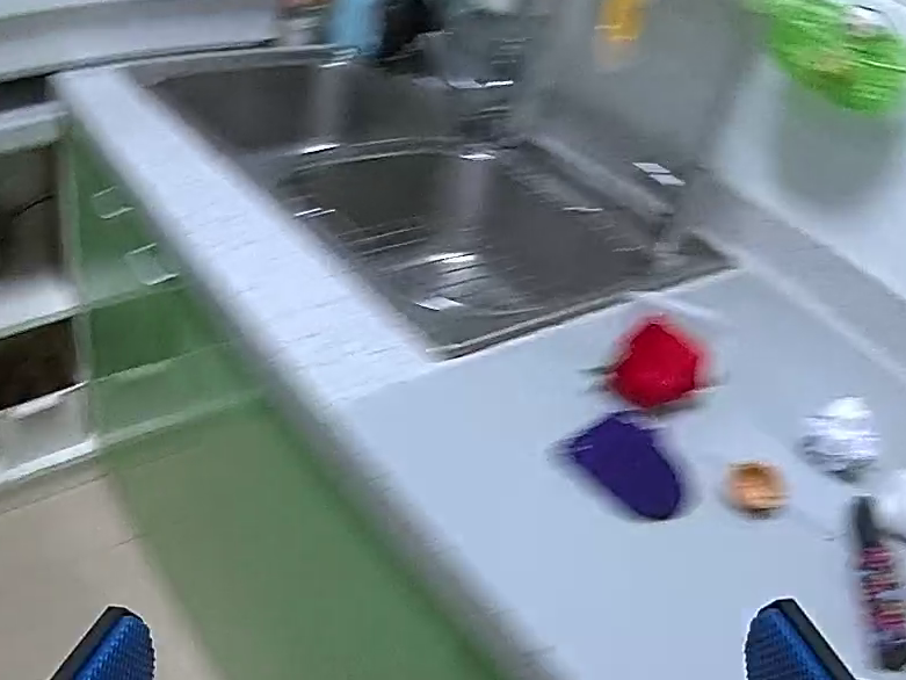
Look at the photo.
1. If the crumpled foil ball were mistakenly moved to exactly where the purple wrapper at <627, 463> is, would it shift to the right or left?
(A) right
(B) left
B
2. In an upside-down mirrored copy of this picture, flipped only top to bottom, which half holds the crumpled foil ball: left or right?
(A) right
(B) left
A
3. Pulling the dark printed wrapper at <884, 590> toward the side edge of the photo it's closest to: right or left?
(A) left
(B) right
B
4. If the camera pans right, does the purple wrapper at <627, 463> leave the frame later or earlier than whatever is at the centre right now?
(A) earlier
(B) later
B
